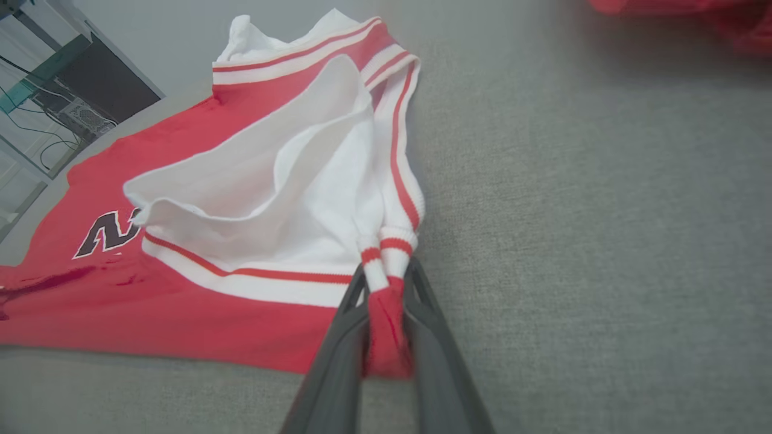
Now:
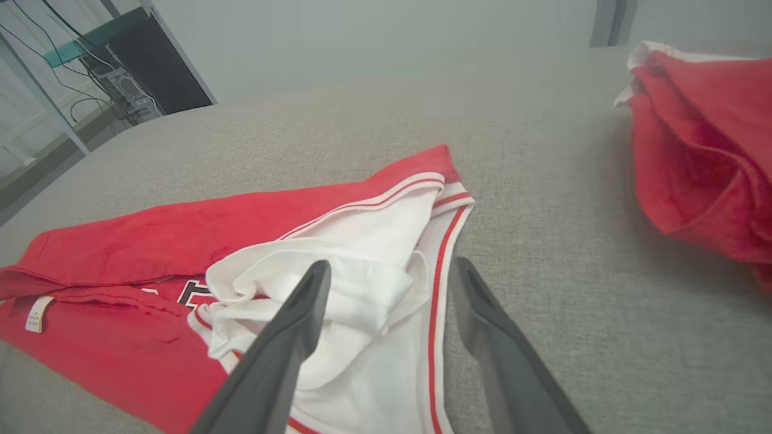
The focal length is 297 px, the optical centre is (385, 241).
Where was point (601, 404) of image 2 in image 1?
[590, 209]
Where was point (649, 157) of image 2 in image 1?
out of view
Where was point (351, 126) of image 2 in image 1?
hidden
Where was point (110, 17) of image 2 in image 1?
[51, 51]
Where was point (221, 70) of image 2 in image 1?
[172, 71]
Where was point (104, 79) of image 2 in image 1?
[62, 115]
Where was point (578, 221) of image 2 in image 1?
[535, 58]
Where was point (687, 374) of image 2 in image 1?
[679, 156]
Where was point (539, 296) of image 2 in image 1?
[506, 134]
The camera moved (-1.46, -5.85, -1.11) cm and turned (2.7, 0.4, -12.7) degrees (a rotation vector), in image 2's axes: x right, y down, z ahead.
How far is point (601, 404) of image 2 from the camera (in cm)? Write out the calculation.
Match in image 1: (590, 209)
Lens distortion: small
Without the rotation = (590, 209) rotated by (-2.7, -0.4, 12.7) degrees = (587, 268)
Disparity in y = 268 - 404 = -136 px
Pixels from centre = 268 - 241 = 27 px
Depth = (focal length * move down - pixels from centre * move ahead) / disparity = (297 * (-5.85) - 27 * (-1.11)) / (-136) = (-1737.45 - (-29.97)) / (-136) = -1707.48 / (-136) = 12.6 cm
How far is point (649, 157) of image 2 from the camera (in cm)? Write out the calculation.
Match in image 1: out of view, so can't triangulate
Depth by eye: about 14.5 cm
